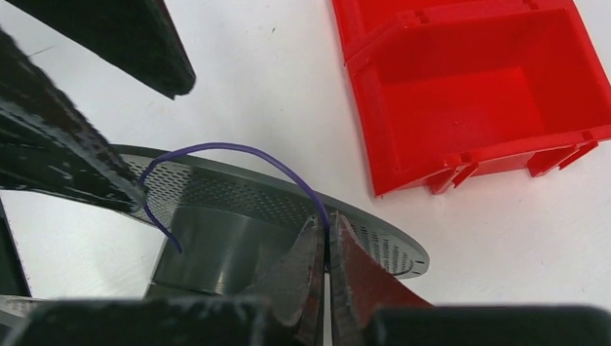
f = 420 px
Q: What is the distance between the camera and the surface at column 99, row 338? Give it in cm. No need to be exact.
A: Somewhere near 3 centimetres.
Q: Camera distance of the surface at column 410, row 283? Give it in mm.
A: 319 millimetres.
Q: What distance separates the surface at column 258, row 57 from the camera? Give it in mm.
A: The depth is 398 millimetres.
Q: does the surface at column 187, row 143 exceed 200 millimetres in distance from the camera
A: yes
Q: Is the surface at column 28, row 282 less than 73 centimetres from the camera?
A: yes
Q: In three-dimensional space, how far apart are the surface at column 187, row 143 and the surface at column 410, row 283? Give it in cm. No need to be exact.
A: Estimated: 22 centimetres.
